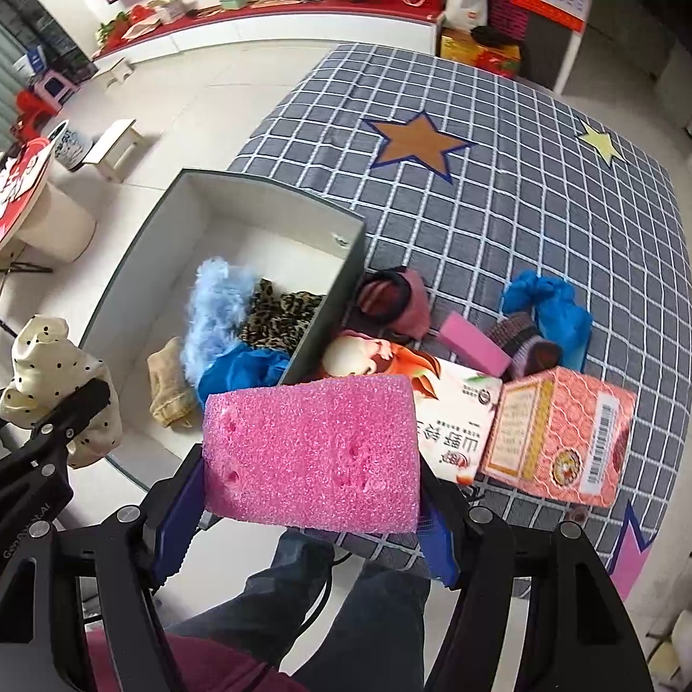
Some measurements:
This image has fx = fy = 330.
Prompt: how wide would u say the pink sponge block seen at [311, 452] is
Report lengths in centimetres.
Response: 4.3 cm

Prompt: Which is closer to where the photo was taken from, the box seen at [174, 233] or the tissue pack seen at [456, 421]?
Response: the tissue pack

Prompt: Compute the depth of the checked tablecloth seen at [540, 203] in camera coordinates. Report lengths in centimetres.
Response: 30.3 cm

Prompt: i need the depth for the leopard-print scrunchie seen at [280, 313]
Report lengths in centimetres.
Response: 31.9 cm

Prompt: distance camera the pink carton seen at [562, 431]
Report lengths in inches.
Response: 5.6 in

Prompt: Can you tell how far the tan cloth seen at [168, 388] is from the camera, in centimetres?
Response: 29.8 cm

